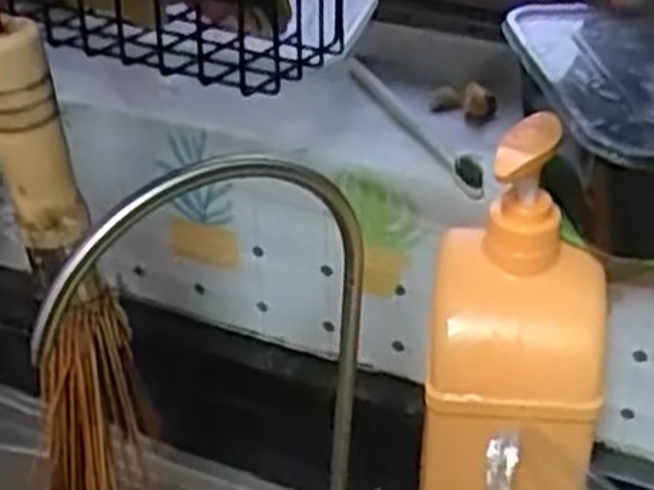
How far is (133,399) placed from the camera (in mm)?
492

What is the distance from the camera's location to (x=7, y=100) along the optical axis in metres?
0.39

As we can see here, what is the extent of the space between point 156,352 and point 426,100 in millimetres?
260

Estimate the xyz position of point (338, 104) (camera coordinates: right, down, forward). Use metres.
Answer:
(0.007, -0.088, 0.632)

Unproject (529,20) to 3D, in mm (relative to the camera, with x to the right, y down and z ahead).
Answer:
(110, -122, 541)

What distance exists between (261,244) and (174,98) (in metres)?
0.11

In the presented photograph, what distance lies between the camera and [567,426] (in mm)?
482

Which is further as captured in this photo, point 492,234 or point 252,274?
point 252,274

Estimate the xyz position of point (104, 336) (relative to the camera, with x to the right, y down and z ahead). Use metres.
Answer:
(-0.101, 0.042, 0.460)

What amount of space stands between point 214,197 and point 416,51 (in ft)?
0.53

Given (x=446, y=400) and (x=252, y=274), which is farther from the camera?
(x=252, y=274)

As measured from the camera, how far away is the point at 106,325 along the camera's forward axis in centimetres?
45.6

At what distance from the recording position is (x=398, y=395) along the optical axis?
65.5 cm

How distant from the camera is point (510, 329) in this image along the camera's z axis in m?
0.49

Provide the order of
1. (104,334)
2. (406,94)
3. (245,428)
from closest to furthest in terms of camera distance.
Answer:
(104,334)
(406,94)
(245,428)

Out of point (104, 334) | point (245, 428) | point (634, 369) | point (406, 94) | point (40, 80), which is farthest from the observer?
point (245, 428)

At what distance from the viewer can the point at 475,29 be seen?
67.2 cm

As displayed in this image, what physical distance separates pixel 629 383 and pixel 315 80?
0.883 ft

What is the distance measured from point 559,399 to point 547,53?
179mm

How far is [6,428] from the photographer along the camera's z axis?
724mm

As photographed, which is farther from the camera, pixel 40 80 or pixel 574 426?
pixel 574 426

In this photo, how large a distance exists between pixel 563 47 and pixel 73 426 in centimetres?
31.1

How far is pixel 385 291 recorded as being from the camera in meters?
0.62
